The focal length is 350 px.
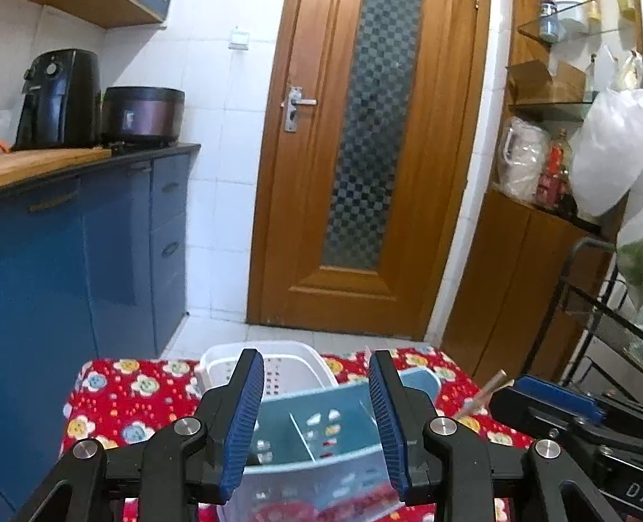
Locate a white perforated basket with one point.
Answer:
(271, 367)

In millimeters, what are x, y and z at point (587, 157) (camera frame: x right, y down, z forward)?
(586, -231, 591)

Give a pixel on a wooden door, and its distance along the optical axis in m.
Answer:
(372, 151), 1.383 m

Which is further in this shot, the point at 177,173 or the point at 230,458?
the point at 177,173

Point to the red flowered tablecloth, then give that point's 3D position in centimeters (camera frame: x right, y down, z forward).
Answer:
(120,408), at (-24.5, 17.9, 35.3)

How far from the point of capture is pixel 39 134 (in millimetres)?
657

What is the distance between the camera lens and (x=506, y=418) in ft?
0.481

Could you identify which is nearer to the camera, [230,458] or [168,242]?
[230,458]

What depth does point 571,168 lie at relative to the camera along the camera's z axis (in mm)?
644

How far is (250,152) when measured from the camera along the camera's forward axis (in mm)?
1371

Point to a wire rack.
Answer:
(611, 310)

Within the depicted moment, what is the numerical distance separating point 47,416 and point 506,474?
792 millimetres

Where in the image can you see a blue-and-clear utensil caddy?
[309, 471]

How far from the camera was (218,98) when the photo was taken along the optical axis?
1.282 m

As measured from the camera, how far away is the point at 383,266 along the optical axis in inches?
60.99

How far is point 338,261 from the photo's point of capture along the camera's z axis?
1539mm

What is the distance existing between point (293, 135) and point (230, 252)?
1.887ft

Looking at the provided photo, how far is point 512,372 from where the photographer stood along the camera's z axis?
0.986m

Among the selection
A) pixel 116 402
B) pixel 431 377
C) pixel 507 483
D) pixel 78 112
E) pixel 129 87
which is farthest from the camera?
pixel 129 87

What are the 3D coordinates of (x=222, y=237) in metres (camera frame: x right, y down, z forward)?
(-0.431, -0.105, 1.491)

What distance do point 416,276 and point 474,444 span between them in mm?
1557

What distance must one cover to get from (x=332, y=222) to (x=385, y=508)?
1267 mm
